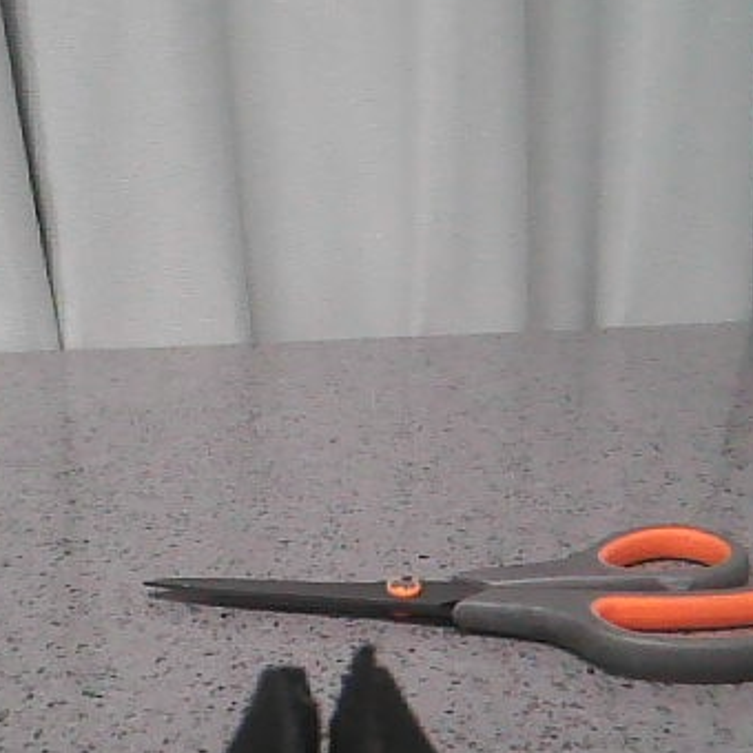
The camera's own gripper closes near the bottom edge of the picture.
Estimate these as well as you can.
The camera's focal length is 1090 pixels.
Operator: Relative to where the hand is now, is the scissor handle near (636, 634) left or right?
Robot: Right, judging by the image.
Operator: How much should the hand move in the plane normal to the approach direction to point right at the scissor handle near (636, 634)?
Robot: It's 3.4 inches right and 3.3 inches down in the gripper's frame.
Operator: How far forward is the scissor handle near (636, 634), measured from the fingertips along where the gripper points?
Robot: The scissor handle near (636, 634) is 6.4 inches ahead.
